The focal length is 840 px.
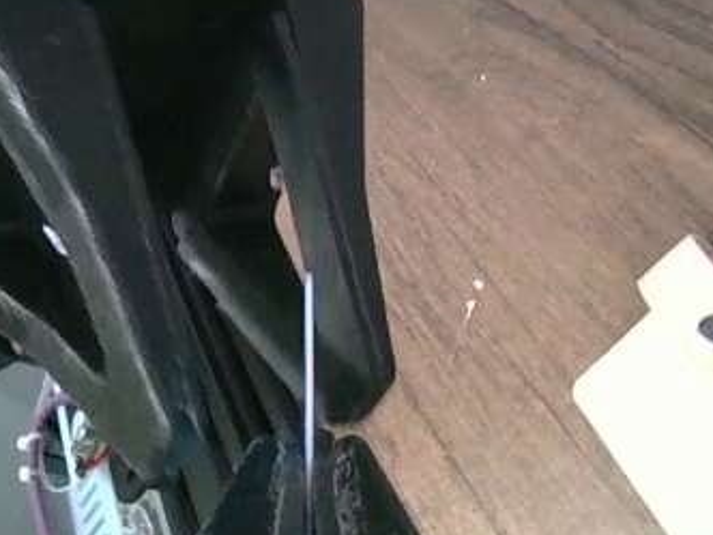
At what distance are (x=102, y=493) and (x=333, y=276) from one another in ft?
1.222

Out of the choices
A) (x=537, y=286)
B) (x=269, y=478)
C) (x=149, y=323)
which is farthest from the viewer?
(x=537, y=286)

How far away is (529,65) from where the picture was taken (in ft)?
1.109

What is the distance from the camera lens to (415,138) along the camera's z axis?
0.373 metres

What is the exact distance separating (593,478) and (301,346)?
0.158m

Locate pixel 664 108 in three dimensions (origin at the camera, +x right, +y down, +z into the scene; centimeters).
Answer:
(10.5, -5.5, 28.9)

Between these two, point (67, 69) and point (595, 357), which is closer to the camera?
point (67, 69)

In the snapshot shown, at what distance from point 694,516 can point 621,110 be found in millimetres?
137

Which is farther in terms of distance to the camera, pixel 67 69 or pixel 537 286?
pixel 537 286

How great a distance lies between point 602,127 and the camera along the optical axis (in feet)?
0.998

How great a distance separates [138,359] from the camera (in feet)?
0.356

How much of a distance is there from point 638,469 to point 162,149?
0.557ft

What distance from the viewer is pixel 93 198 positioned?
0.110m

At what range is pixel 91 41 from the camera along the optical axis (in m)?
0.119

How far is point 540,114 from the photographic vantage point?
0.327 m

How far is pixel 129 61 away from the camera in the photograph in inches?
5.90

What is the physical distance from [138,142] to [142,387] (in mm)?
73

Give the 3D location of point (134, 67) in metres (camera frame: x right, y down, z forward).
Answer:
(-0.042, -0.037, 0.151)

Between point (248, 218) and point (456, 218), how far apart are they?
0.585 ft

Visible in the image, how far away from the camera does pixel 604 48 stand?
1.032 ft

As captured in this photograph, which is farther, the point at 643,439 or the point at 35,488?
the point at 35,488

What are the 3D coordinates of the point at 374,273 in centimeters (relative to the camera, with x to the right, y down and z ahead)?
(0.3, 0.1, 13.3)

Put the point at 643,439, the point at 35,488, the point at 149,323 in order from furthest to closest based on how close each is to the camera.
1. the point at 35,488
2. the point at 643,439
3. the point at 149,323
